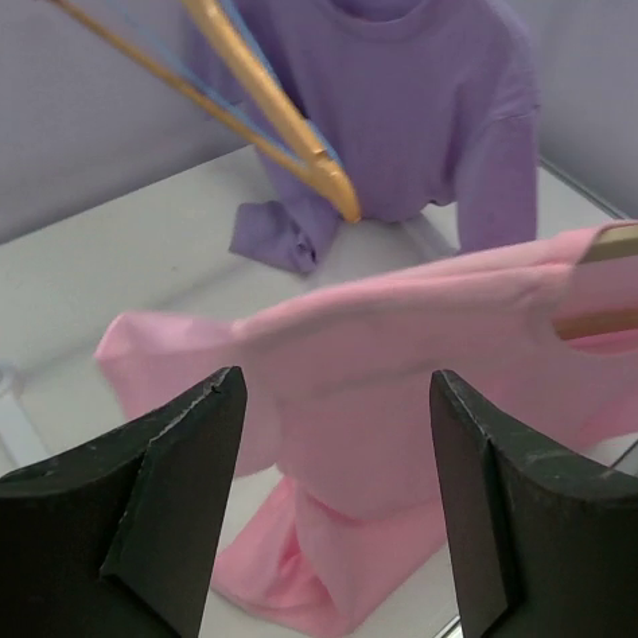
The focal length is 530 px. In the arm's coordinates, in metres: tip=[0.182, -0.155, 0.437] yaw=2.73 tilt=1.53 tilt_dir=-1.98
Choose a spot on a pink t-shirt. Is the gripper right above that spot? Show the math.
Pink t-shirt: pixel (339, 361)
Going straight down, the gripper lands at: (319, 608)
Error right in the picture ≈ 0.002 m
Error up in the picture ≈ 0.055 m
Picture right, in the arm's axes = (cos(yaw), sin(yaw)) = (cos(2.73), sin(2.73)) = (-0.916, 0.400)
Picture up, in the arm's axes = (-sin(yaw), cos(yaw)) = (-0.400, -0.916)
Move = error right * picture right + error up * picture up = 0.002 * (-0.916, 0.400) + 0.055 * (-0.400, -0.916) = (-0.024, -0.050) m
Goal = tip + move = (0.182, -0.155) + (-0.024, -0.050) = (0.158, -0.205) m
Length of the move = sqrt((-0.024)^2 + (-0.050)^2) = 0.055 m
Lined up (within 0.02 m)? 0.055 >= 0.02, so no
